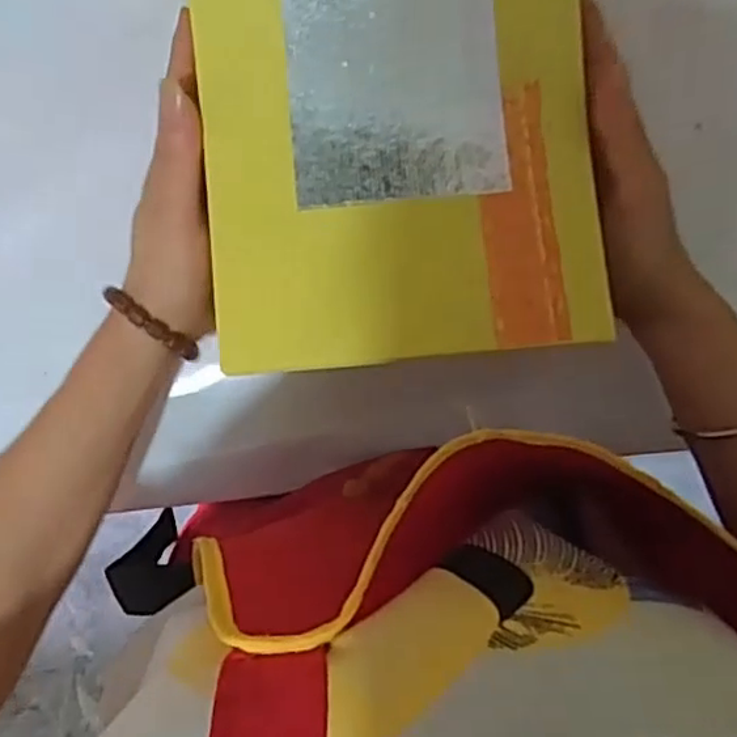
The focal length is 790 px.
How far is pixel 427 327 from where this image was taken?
1.053 feet

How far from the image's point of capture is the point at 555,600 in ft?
0.656

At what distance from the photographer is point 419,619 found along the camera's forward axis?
195 mm

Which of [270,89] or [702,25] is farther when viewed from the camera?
[702,25]

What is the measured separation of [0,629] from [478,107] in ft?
0.952

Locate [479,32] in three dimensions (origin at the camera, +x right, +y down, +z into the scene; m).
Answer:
(0.046, -0.141, 0.327)

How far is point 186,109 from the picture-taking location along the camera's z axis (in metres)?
0.315

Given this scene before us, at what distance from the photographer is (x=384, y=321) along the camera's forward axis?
32.1 cm

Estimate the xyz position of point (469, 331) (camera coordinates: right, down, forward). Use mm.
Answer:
(40, -15, 321)

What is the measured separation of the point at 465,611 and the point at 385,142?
0.204m

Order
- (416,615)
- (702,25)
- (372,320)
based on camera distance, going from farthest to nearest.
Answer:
1. (702,25)
2. (372,320)
3. (416,615)

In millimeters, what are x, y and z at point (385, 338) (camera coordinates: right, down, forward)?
(6, -13, 321)

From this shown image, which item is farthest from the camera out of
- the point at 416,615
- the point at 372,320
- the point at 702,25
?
the point at 702,25

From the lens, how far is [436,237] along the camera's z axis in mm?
325

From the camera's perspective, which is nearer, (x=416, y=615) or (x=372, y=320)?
(x=416, y=615)

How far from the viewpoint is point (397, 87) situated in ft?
1.078

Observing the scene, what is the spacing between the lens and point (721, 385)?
35.5 centimetres

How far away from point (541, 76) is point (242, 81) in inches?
4.94

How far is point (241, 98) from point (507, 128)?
0.112 meters

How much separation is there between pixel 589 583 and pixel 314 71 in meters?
0.229

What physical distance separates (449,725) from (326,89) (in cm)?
24.9

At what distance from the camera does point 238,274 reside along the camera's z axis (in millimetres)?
319

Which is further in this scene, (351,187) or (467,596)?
(351,187)
